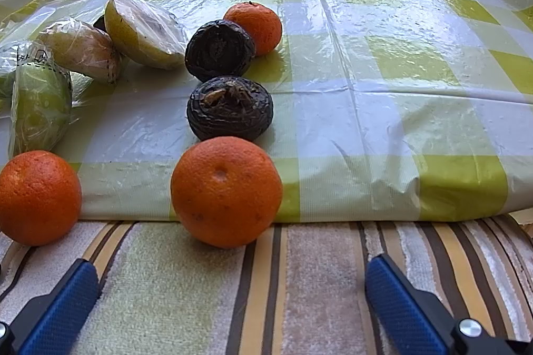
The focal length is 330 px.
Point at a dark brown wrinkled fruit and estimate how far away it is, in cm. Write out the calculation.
Position in the image: (226, 106)
Opposite edges: (187, 107), (273, 108)
Apparent size = sqrt((273 - 187)^2 + (108 - 107)^2) = 86 px
Actual size ≈ 4.0 cm
Depth = focal length * actual size / apparent size = 330 * 4.0 / 86 = 15.3 cm
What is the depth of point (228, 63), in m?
0.17
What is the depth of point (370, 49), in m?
0.19
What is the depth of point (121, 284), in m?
0.11
